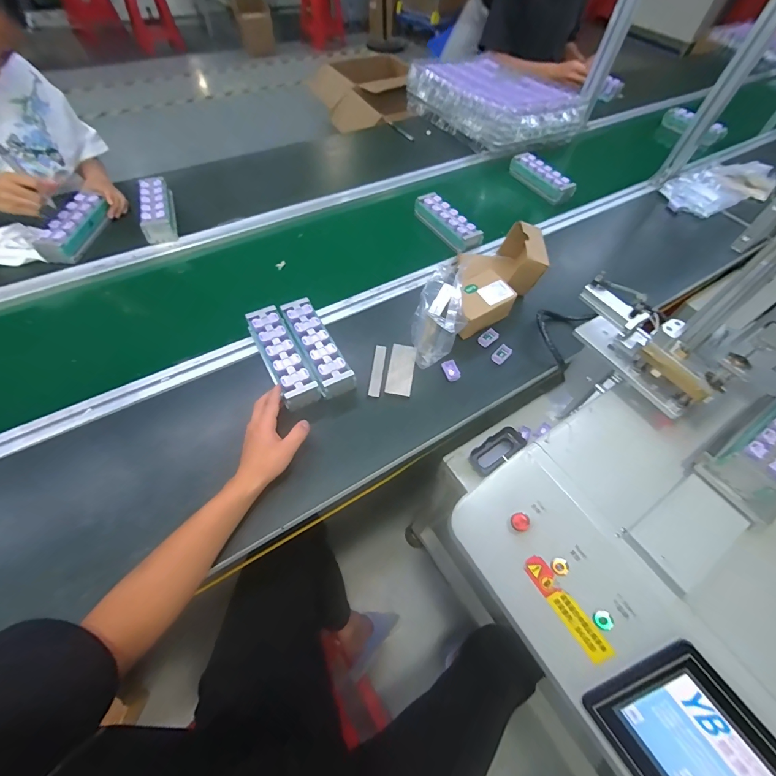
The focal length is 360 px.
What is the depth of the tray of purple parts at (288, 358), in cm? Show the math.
Endpoints: (258, 310), (306, 406)
Physical size ≈ 18.1 cm
Size in pixels = sqrt((306 - 258)^2 + (406 - 310)^2) = 107 px
Distance = focal length * physical size / size in pixels = 360 * 18.1 / 107 = 60.9 cm
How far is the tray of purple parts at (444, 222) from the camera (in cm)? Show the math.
Endpoints: (418, 196), (475, 247)
Physical size ≈ 18.5 cm
Size in pixels = sqrt((475 - 418)^2 + (247 - 196)^2) = 76 px
Distance = focal length * physical size / size in pixels = 360 * 18.5 / 76 = 87.6 cm
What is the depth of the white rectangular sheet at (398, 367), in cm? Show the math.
Endpoints: (404, 345), (396, 395)
Physical size ≈ 9.0 cm
Size in pixels = sqrt((404 - 396)^2 + (395 - 345)^2) = 51 px
Distance = focal length * physical size / size in pixels = 360 * 9.0 / 51 = 63.5 cm
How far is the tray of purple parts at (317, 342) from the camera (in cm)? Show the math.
Endpoints: (295, 300), (343, 394)
Physical size ≈ 18.4 cm
Size in pixels = sqrt((343 - 295)^2 + (394 - 300)^2) = 106 px
Distance = focal length * physical size / size in pixels = 360 * 18.4 / 106 = 62.5 cm
